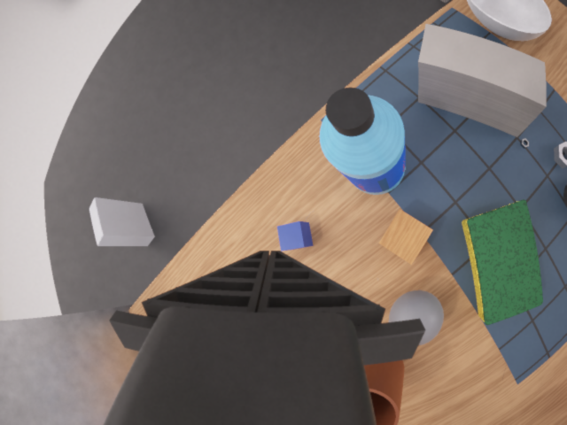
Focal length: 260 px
distance camera to the nut at column 526, row 142: 19 cm
more remote of the spot at pixel column 231, row 208 and the bottle at column 364, row 140: The spot at pixel column 231, row 208
the block at column 294, row 235 distance from viewpoint: 28 cm
range to the ball at column 419, row 309: 20 cm
